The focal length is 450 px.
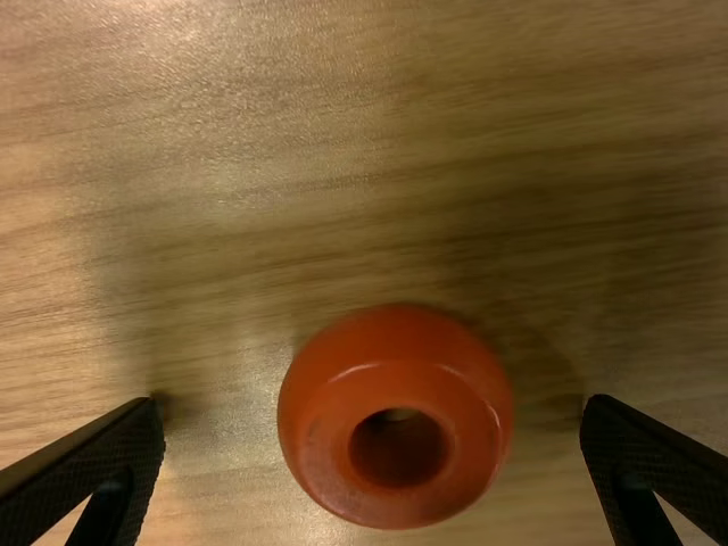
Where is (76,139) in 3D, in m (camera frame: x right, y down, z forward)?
(-0.050, -0.023, 0.076)

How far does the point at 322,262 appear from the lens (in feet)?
0.275

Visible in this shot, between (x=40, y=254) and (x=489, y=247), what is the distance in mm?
84

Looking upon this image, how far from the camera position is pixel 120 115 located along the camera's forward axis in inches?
2.92

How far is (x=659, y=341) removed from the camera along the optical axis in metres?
0.090

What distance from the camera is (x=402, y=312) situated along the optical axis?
7.9 cm

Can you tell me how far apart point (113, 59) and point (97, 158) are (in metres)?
0.017

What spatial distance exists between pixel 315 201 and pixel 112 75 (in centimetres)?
3.9

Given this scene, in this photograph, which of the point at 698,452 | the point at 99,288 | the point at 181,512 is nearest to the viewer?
the point at 698,452

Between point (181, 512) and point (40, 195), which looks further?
point (181, 512)

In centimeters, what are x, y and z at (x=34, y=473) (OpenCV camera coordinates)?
(-4.6, 2.8, 6.1)

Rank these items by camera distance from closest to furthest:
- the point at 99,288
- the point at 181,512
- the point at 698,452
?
the point at 698,452
the point at 99,288
the point at 181,512

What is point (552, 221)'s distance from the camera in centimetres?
8.1

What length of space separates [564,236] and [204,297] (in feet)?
0.227

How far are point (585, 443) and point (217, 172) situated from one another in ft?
0.272

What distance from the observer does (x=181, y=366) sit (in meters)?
0.092

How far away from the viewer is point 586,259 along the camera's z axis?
0.084 meters

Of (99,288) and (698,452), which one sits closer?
(698,452)

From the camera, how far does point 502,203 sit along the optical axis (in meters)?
0.080

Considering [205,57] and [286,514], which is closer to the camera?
[205,57]

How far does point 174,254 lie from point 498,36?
0.068m

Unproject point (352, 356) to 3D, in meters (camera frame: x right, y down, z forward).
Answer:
(-0.003, 0.014, 0.071)

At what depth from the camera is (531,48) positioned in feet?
0.232
